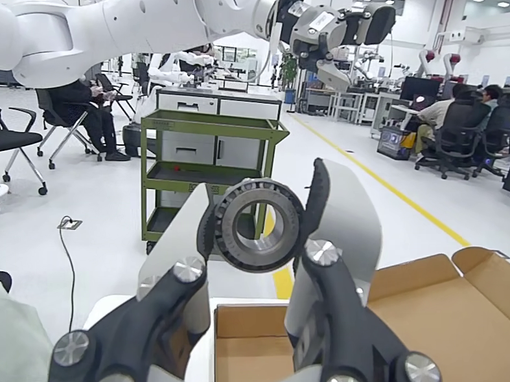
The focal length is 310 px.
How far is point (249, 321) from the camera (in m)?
0.509
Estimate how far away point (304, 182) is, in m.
2.760
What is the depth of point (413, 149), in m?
3.930
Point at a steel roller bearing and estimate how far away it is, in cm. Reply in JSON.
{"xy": [264, 254], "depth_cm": 12.0}
